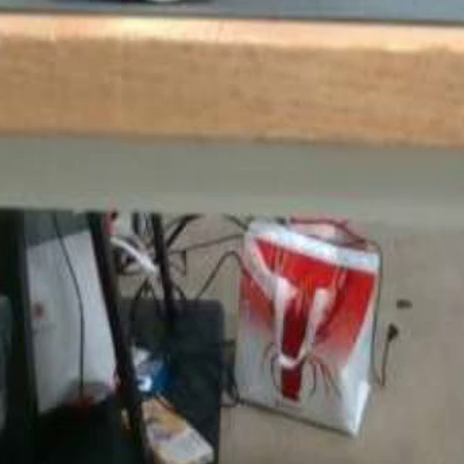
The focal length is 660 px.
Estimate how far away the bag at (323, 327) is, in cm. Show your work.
Actual span ≈ 28.9 cm
Edges: (239, 321), (372, 331)
Span in the image = √((372 − 239)² + (331 − 321)²) = 133 px
Distance = focal length × actual span ÷ span in the image = 660 × 28.9 ÷ 133 = 143.4 cm
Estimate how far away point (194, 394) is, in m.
1.370
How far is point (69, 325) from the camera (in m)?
1.190
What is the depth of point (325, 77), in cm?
17.8
